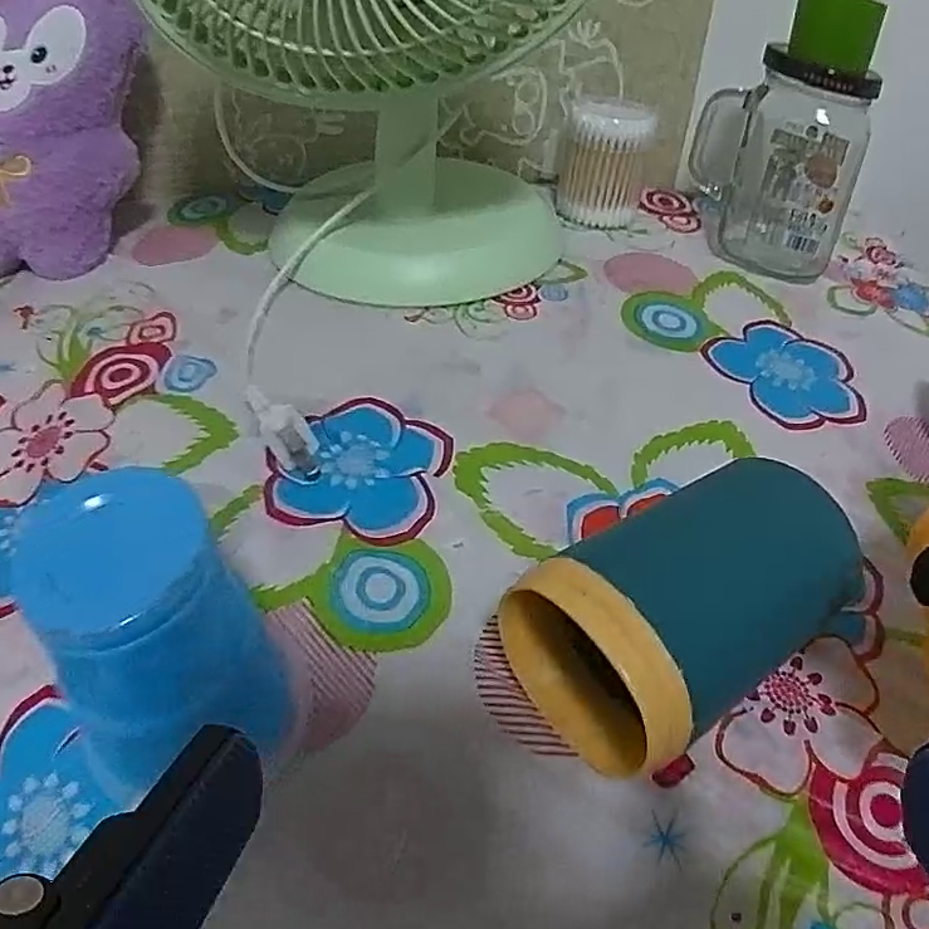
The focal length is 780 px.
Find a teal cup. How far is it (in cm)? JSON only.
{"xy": [681, 615], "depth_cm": 20.0}
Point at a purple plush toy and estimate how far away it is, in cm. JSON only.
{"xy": [47, 112], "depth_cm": 31.7}
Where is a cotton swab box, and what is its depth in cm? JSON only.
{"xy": [606, 162], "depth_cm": 45.1}
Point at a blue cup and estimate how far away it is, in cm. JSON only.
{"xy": [153, 615], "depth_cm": 15.1}
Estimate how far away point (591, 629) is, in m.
0.192
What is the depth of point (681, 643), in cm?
19.6
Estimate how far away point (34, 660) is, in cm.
21.4
